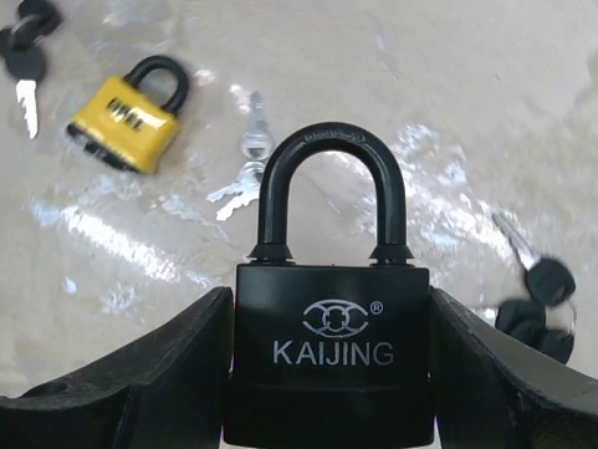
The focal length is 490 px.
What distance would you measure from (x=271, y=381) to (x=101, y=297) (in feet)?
0.703

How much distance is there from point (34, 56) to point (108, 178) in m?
0.081

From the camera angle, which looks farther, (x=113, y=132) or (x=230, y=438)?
(x=113, y=132)

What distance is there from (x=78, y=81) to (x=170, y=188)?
85 millimetres

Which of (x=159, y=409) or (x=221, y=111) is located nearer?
(x=159, y=409)

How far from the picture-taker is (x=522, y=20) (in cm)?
27.6

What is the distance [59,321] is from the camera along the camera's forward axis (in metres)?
0.308

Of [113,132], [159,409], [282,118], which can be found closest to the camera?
[159,409]

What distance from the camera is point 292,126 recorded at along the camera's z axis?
291 millimetres

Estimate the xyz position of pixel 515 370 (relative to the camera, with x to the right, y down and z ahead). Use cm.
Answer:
(3.8, 2.5, 8.2)

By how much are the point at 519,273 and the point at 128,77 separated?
0.819 feet

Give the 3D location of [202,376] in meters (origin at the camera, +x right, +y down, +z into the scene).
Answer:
(-0.021, 0.033, 0.107)

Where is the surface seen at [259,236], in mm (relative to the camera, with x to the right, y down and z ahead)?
(-11, 4, 137)

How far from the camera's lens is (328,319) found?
0.123 metres

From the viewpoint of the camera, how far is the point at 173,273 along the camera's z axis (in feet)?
0.983

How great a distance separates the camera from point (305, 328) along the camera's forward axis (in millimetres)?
124

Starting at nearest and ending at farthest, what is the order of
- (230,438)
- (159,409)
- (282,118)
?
(159,409), (230,438), (282,118)

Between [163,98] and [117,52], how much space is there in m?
0.040

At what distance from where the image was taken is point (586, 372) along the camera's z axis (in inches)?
10.78

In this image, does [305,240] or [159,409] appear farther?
[305,240]

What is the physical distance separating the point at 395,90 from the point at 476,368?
0.221m

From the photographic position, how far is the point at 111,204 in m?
0.303

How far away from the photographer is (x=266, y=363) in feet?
0.406
